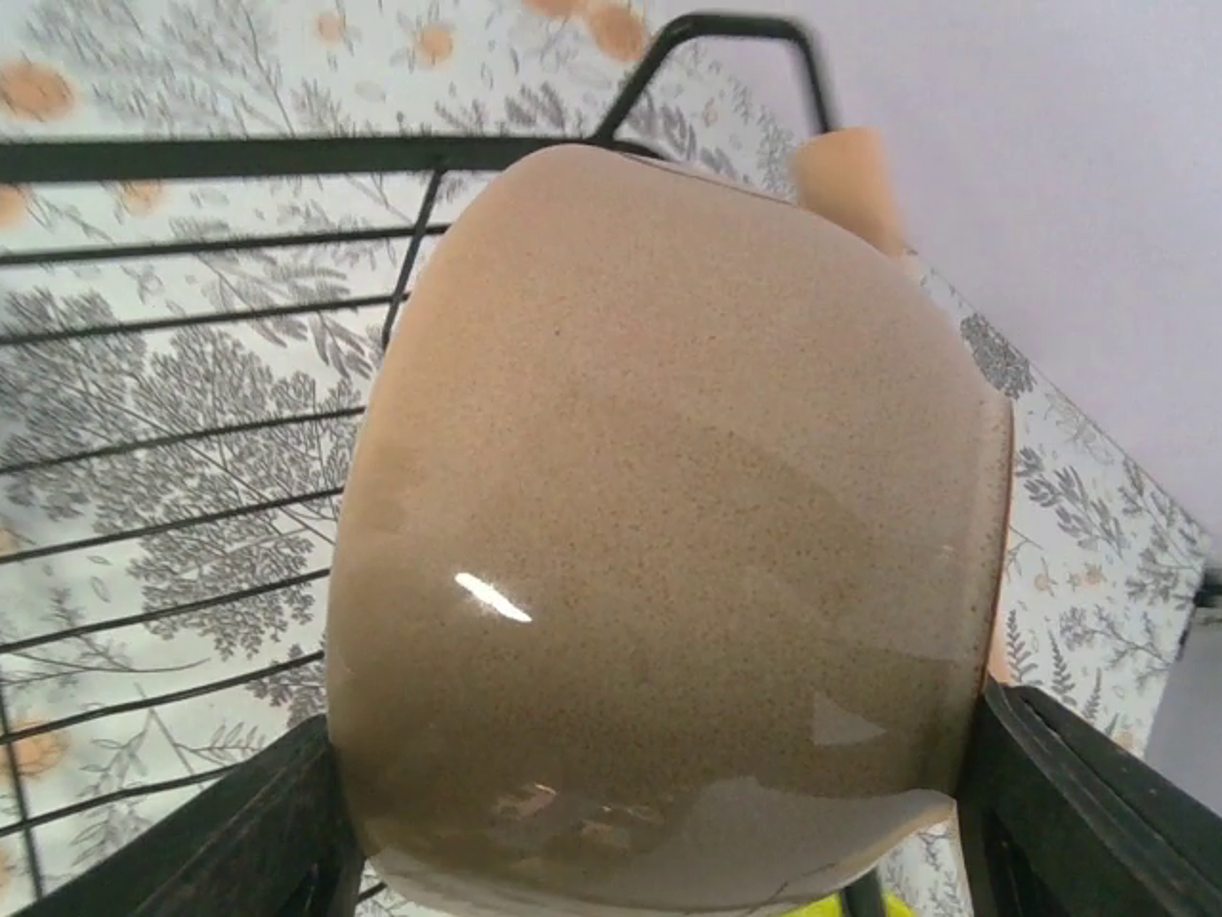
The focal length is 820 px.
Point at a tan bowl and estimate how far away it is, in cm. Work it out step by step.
Pixel: (671, 543)
Edges: (345, 501), (992, 605)
Size in the image = sqrt((992 - 345)^2 + (605 - 501)^2) = 655 px
Actual size ≈ 6.8 cm
Depth = focal length * actual size / size in the image = 820 * 6.8 / 655 = 8.5 cm
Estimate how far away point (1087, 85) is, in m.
0.312
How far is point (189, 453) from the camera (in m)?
0.287
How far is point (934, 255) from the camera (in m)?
0.436
